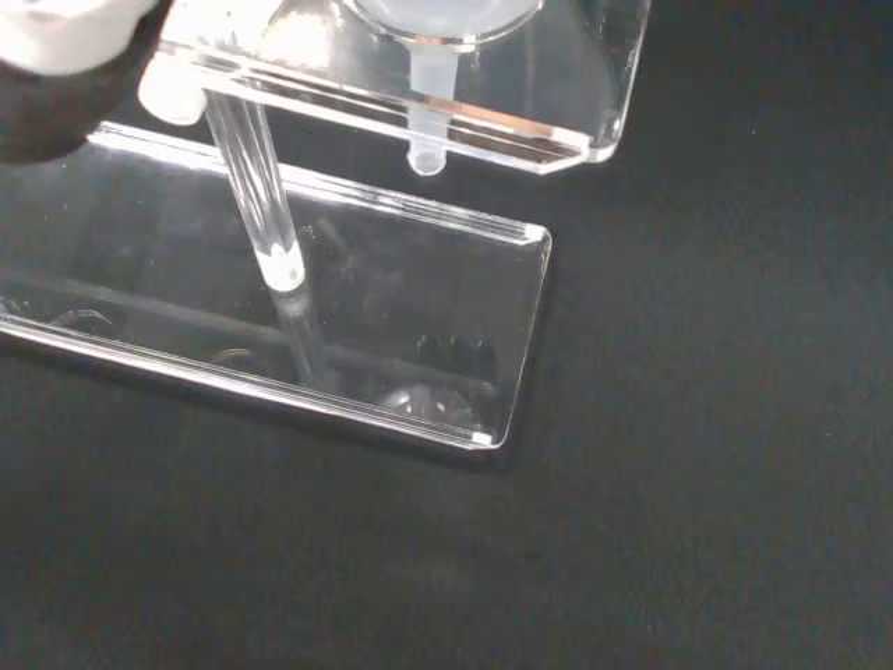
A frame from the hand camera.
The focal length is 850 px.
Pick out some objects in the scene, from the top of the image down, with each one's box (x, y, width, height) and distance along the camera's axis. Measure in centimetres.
clear acrylic rack: [0, 0, 649, 452], 33.6 cm
white plastic cap: [138, 52, 69, 74], 18.7 cm
clear glass tube: [205, 92, 123, 297], 23.6 cm

